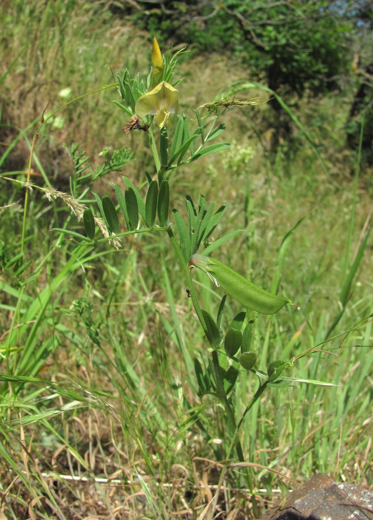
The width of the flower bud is 0.4 cm.
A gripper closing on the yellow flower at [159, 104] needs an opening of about 1.6 cm.
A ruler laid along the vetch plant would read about 16.6 cm.
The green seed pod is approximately 0.7 cm in width.
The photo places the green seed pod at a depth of 20.6 cm.
